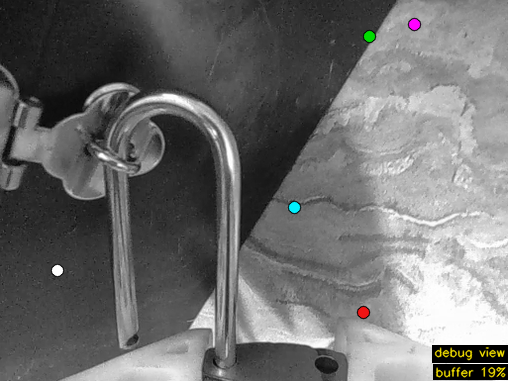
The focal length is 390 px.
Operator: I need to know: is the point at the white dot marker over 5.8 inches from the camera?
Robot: No.
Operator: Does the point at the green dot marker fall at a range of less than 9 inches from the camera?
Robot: Yes.
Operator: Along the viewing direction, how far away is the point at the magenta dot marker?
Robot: 4 inches.
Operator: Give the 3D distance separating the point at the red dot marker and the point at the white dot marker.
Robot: 3 inches.
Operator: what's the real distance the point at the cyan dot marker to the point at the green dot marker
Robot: 2 inches.
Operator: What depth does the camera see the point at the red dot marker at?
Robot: 4 inches.
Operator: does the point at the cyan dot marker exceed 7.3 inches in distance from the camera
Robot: No.
